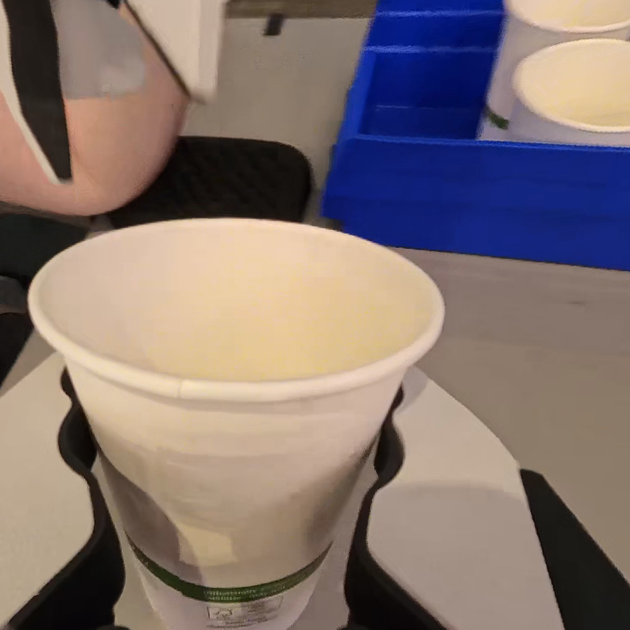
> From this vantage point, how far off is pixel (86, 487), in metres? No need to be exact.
0.07 m.
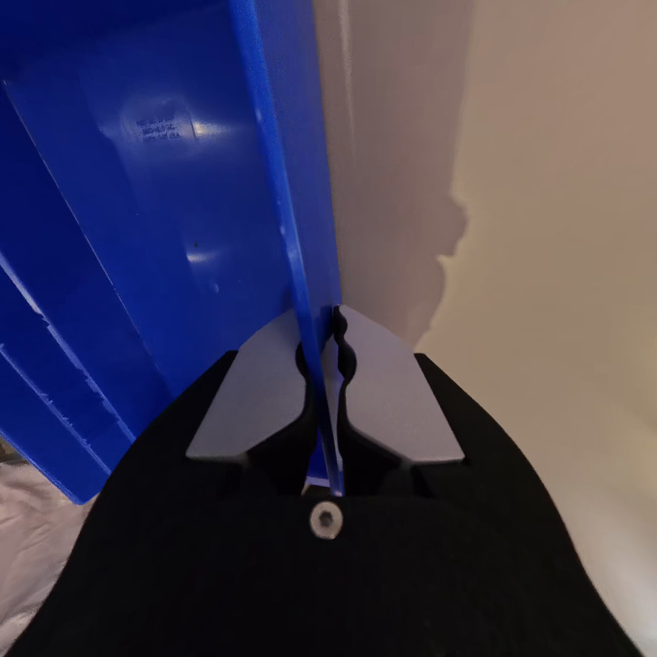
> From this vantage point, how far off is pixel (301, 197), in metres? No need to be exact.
0.08 m.
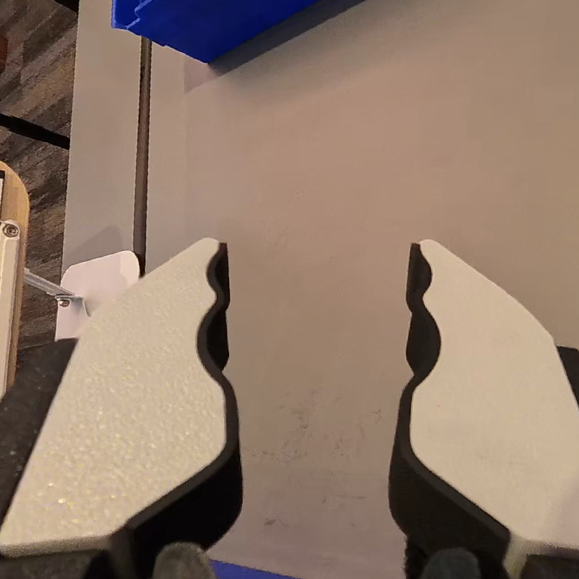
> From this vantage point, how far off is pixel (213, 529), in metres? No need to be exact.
0.08 m.
